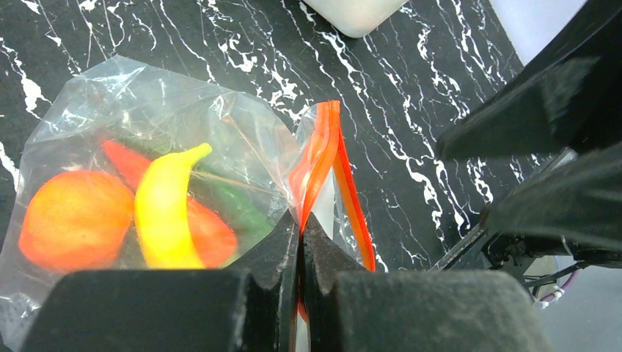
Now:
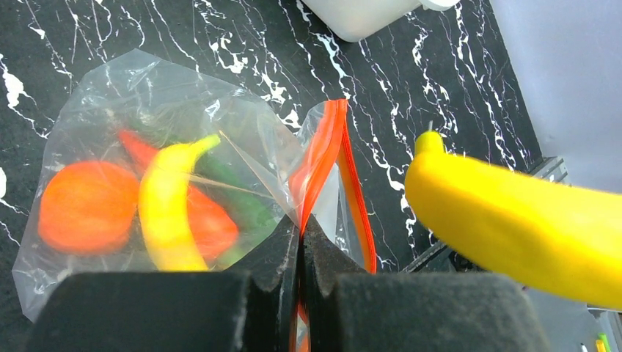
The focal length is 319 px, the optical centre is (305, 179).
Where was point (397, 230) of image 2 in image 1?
[424, 223]
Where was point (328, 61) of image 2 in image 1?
[335, 58]
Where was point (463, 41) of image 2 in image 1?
[466, 34]
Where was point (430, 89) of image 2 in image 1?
[439, 80]
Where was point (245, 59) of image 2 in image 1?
[254, 58]
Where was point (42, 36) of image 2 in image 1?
[58, 43]
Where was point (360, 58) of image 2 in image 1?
[367, 53]
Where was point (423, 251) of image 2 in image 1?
[454, 245]
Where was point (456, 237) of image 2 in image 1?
moved
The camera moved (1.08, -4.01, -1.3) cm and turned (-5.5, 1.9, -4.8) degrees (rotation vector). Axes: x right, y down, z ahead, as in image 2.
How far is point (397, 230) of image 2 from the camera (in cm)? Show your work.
Match in image 1: (424, 223)
Lens distortion: small
Corrected for the turn = (424, 223) rotated by (5.5, -1.9, 4.8) degrees = (408, 201)
Parallax in y = 201 − 230 = -29 px
Pixels from centre = 201 − 179 = 22 px
Depth = (focal length × move down − pixels from centre × move ahead) ÷ parallax = (319 × (-4.01) − 22 × (-1.3)) ÷ (-29) = (-1279.19 − (-28.6)) ÷ (-29) = -1250.59 ÷ (-29) = 43.1 cm
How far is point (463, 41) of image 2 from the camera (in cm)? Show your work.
Match in image 1: (466, 34)
Lens distortion: small
Corrected for the turn = (466, 34) rotated by (5.5, -1.9, 4.8) degrees = (473, 13)
Parallax in y = 13 − 41 = -28 px
Pixels from centre = 13 − 179 = -166 px
Depth = (focal length × move down − pixels from centre × move ahead) ÷ parallax = (319 × (-4.01) − (-166) × (-1.3)) ÷ (-28) = (-1279.19 − 215.8) ÷ (-28) = -1494.99 ÷ (-28) = 53.4 cm
